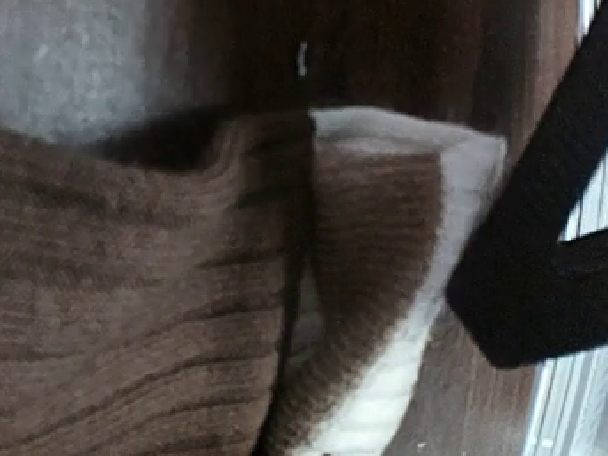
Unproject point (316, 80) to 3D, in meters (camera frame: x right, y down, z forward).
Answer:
(0.002, -0.023, 0.091)

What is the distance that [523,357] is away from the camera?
78mm

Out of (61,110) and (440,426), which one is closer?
(61,110)

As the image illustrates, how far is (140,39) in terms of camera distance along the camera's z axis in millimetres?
67

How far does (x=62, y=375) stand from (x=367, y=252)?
1.72 inches

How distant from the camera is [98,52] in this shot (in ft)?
0.208

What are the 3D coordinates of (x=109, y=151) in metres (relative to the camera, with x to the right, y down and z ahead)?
(-0.023, -0.009, 0.067)

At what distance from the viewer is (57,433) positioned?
0.065 metres

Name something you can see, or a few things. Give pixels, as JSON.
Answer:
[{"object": "brown band", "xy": [73, 316]}]

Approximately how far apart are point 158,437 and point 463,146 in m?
0.058

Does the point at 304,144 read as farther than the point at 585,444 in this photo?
No

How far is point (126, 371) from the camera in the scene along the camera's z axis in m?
0.070

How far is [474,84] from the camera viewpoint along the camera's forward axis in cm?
13.0

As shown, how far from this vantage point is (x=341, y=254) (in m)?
0.086

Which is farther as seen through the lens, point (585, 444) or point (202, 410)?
point (585, 444)

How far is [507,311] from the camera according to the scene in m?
0.078

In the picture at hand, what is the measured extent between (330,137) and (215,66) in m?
0.020
